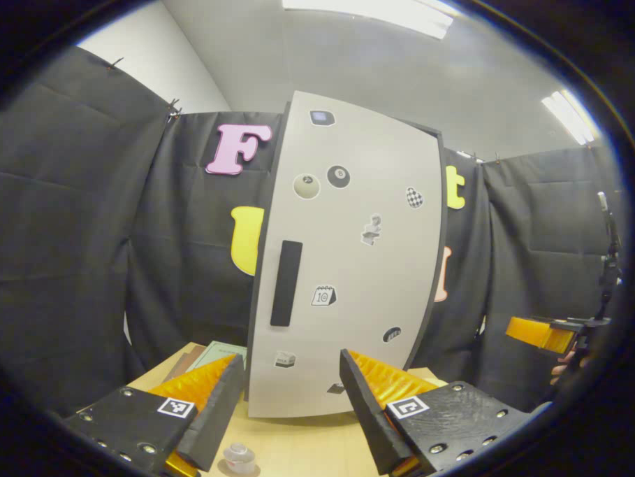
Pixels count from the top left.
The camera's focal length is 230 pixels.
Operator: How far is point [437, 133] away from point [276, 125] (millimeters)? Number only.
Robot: 840
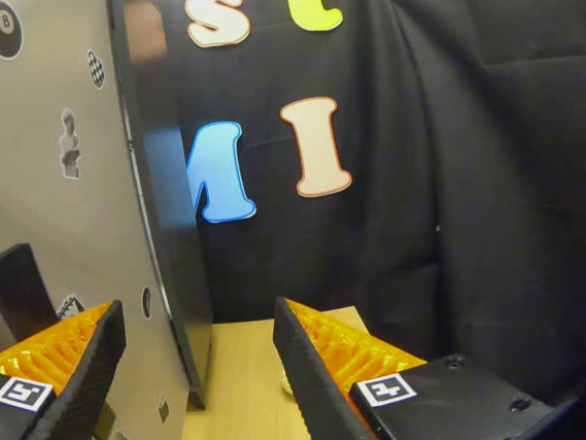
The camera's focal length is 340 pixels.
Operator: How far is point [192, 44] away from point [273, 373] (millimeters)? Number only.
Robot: 986
